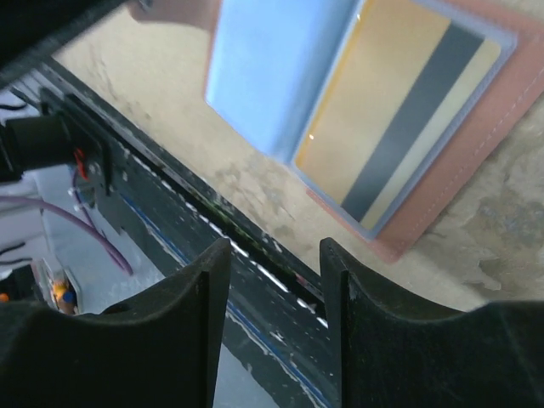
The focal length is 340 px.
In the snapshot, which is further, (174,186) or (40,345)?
(174,186)

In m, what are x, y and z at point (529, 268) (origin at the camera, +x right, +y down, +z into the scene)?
(0.093, 0.022, 0.122)

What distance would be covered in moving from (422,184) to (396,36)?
59 mm

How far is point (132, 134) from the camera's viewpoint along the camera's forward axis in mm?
323

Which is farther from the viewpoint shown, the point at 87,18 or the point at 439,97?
the point at 439,97

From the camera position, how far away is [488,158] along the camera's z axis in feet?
0.40

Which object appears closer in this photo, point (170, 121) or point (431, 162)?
point (431, 162)

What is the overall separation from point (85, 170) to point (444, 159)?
418mm

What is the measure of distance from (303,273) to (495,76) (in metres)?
0.14

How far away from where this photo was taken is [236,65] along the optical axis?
0.598ft

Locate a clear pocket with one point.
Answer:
(442, 110)

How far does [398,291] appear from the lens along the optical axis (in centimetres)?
8.6

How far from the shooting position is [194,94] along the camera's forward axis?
0.763 ft

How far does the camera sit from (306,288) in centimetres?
21.6

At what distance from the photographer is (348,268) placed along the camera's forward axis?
0.10m

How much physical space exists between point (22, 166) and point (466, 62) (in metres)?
0.44

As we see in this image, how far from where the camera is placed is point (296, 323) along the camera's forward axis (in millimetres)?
226

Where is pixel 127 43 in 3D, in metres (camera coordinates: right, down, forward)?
(-0.126, -0.137, 0.275)
